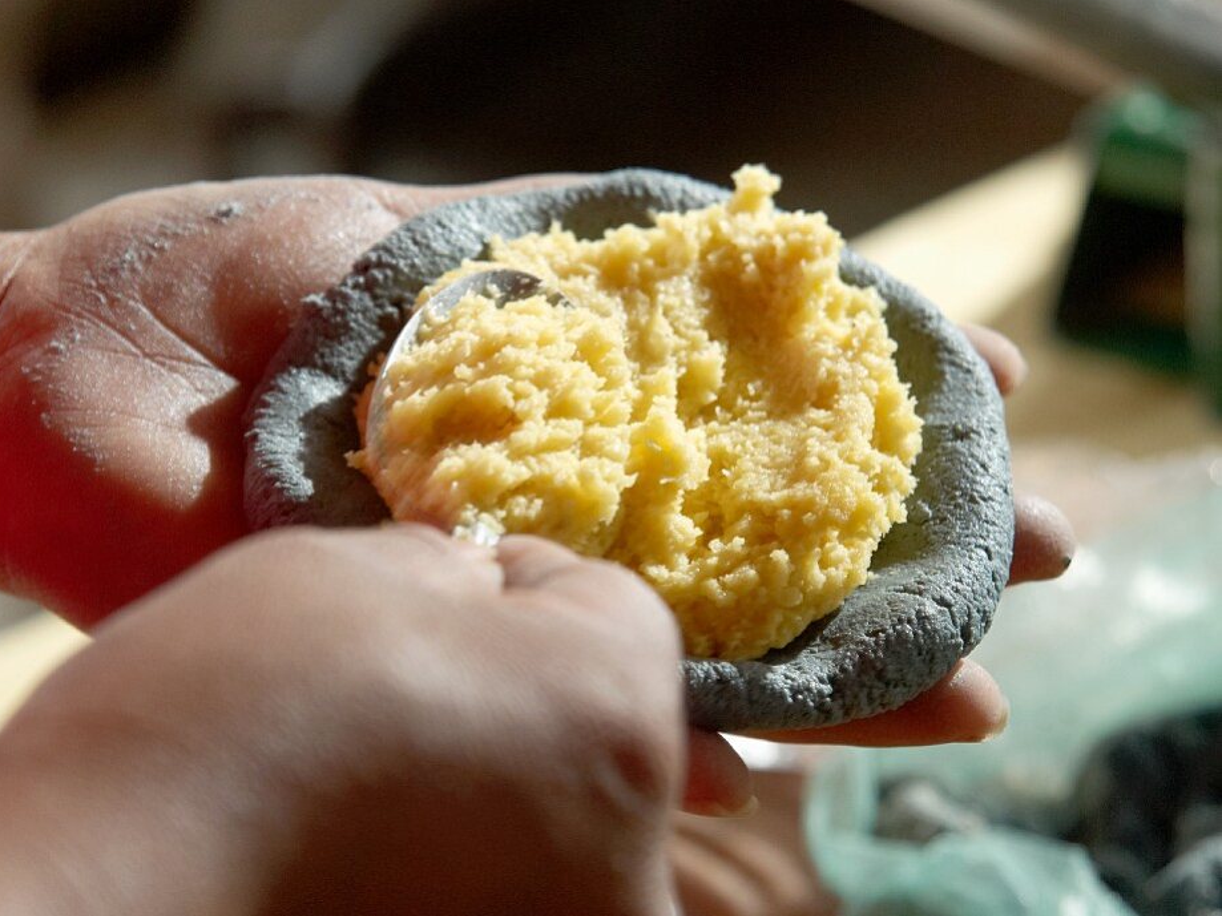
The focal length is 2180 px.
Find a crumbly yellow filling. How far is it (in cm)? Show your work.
Position in the image: (670, 414)
Edge pixels: (390, 378), (916, 448)
Span in the image = √((916 - 390)² + (448 - 378)²) = 531 px
Real span ≈ 8.5 cm
Distance = focal length · real span / span in the image = 2180 · 8.5 / 531 = 34.9 cm
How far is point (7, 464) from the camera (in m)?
0.379
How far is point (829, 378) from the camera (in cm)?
36.1
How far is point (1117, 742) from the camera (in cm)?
46.6
